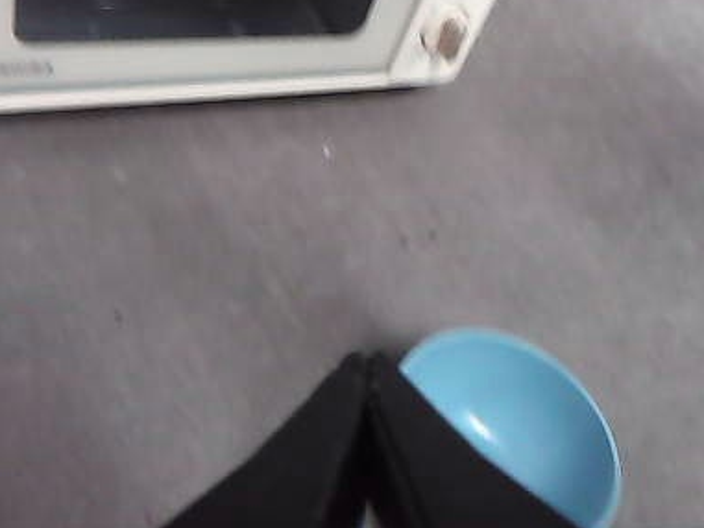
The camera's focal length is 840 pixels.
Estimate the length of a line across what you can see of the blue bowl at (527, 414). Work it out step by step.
Physical span ≈ 11.8 cm
Edge pixels: (433, 336), (620, 492)
Span in the image = √((620 − 433)² + (492 − 336)²) = 244 px
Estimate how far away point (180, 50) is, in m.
0.510
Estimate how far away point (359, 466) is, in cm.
11.2
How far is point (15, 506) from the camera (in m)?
0.365
